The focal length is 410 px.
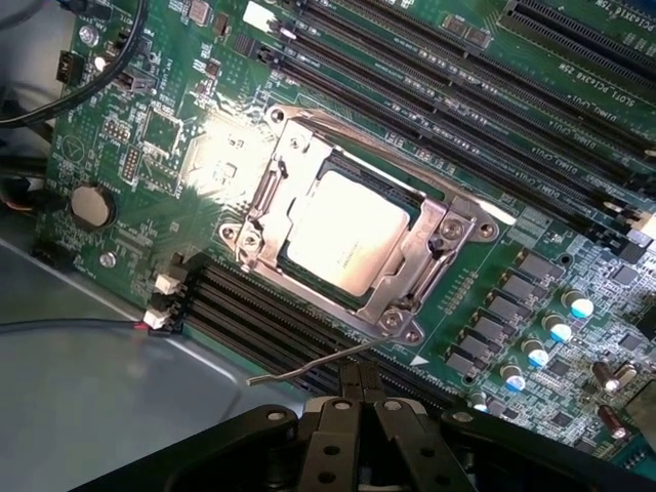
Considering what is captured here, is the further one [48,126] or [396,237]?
[48,126]

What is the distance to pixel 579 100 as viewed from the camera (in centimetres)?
13.6

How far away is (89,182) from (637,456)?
269 mm

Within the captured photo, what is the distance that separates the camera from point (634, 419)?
0.162 metres

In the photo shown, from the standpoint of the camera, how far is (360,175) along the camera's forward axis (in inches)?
6.14

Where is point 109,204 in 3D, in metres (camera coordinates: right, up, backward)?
(-0.101, 0.021, -0.186)

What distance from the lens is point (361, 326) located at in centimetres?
17.8

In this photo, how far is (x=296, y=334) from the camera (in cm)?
18.6

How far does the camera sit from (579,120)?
0.135m

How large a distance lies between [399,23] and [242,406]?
0.170m

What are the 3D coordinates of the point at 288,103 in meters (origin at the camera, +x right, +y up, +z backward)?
(-0.015, 0.058, -0.158)

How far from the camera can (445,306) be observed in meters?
0.170

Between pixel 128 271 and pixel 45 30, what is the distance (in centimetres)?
11.7

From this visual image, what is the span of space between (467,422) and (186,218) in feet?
0.470

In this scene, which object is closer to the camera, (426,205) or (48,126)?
(426,205)

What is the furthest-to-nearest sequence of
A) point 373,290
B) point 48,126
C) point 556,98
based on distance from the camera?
point 48,126 > point 373,290 > point 556,98

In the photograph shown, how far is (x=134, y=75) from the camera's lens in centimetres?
15.8

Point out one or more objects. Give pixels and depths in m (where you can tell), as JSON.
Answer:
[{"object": "thin wire latch lever", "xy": [308, 366]}, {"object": "cpu", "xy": [347, 231], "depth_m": 0.160}]
